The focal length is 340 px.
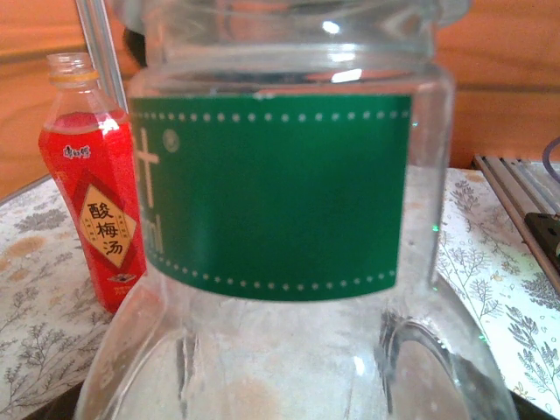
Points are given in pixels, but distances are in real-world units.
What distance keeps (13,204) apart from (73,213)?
33.2 cm

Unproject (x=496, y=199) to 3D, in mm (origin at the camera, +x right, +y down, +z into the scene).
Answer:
(314, -15, 493)

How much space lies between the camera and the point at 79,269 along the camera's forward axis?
1.210 feet

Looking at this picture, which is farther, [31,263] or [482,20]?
[482,20]

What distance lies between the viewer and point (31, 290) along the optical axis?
343mm

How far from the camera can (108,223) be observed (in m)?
0.265

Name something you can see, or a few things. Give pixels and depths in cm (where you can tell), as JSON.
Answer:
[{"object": "red bottle", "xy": [92, 211], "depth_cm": 25.8}, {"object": "clear bottle", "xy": [271, 201]}]

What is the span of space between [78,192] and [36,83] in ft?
1.559

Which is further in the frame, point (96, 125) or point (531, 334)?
point (531, 334)

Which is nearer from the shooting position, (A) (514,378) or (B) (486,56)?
(A) (514,378)

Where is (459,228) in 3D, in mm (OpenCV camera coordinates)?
(226, 25, 428)

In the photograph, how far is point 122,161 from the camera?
246 mm

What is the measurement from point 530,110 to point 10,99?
85.6cm

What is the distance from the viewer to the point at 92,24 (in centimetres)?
64.9

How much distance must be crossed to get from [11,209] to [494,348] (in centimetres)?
60.8

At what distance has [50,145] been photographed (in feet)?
0.751

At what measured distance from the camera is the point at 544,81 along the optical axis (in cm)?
54.4

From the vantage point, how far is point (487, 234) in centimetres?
41.8
